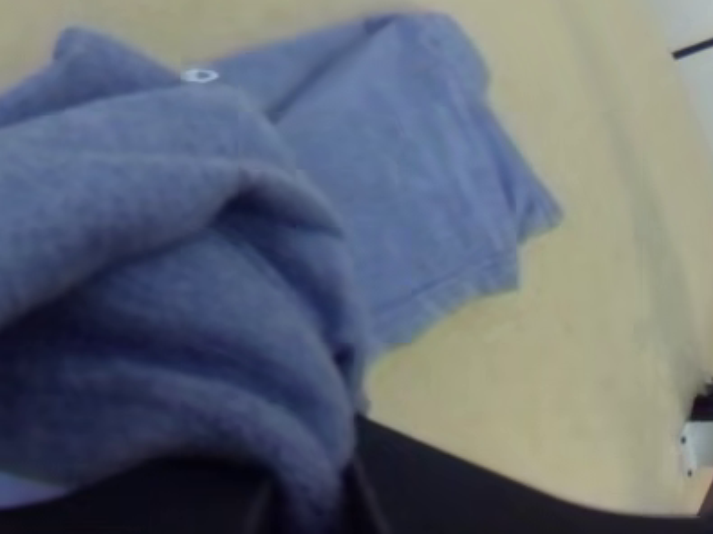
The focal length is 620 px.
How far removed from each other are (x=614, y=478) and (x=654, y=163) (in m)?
0.299

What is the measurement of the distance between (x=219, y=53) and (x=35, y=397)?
0.248 meters

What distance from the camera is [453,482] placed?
65mm

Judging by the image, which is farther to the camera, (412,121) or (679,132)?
(679,132)

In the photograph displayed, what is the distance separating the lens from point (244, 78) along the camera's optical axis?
28.0cm

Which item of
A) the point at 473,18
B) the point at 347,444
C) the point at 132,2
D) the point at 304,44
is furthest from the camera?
the point at 473,18

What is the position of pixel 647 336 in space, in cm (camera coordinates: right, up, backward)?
(25.1, -5.9, -49.3)

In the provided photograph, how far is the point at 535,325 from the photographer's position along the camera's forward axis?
39.7cm

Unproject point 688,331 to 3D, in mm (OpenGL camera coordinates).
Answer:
(327, -63, -549)

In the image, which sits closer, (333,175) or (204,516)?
(204,516)

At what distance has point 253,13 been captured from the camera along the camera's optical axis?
0.300 m

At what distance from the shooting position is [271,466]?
0.071 m

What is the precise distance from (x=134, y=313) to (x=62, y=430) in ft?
0.058

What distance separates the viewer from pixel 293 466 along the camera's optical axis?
71mm

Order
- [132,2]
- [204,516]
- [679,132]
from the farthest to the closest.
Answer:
[679,132]
[132,2]
[204,516]

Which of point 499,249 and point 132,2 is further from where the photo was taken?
point 499,249

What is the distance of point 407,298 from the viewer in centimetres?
29.9

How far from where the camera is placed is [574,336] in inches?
16.62

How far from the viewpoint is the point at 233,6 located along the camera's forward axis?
0.293m

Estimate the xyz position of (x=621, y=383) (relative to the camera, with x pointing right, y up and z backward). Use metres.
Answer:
(0.211, -0.092, -0.457)

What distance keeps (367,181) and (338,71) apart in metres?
0.060

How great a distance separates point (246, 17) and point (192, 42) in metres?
0.037

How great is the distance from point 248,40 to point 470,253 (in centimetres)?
15.8
